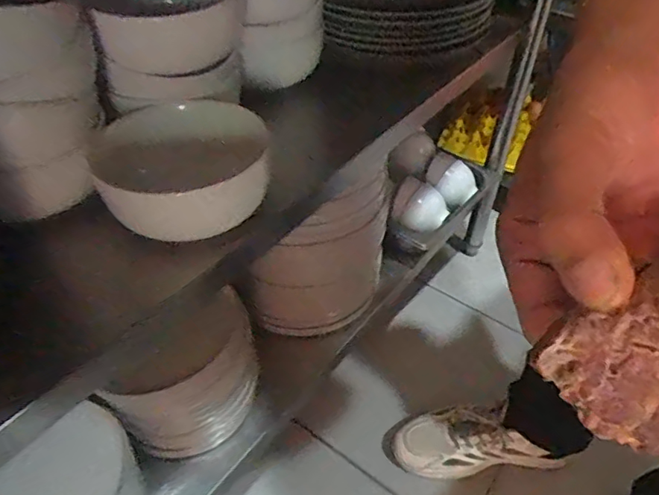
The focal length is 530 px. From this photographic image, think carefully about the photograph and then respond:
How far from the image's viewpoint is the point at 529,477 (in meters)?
0.81

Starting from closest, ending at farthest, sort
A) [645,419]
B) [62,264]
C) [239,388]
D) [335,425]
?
[645,419] < [62,264] < [239,388] < [335,425]

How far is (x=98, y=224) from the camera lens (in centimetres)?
47.6

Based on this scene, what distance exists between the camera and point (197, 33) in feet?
1.61

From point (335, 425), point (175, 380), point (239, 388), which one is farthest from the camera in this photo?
point (335, 425)

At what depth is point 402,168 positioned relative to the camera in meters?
0.93

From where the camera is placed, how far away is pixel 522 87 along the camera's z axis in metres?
0.91

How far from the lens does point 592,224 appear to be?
6.83 inches

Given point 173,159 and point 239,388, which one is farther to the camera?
point 239,388

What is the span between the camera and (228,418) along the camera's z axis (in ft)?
2.12

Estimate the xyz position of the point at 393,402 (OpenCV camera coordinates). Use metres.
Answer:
(0.107, 0.257, 0.880)

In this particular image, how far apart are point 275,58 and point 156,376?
367 mm

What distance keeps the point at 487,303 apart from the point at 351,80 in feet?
1.84

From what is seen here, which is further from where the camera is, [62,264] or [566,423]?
[566,423]

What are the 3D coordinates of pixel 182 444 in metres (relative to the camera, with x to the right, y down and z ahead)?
(-0.175, 0.235, 0.631)

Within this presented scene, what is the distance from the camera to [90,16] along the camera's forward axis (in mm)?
406

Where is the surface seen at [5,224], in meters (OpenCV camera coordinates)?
(-0.264, -0.019, 0.432)

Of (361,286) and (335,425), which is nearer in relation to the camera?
(361,286)

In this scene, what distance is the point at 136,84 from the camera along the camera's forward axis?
479 mm

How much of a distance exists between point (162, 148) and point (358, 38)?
0.30 metres

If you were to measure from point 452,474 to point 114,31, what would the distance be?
0.73 metres

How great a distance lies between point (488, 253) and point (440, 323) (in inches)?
8.99

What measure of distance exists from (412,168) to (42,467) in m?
0.71
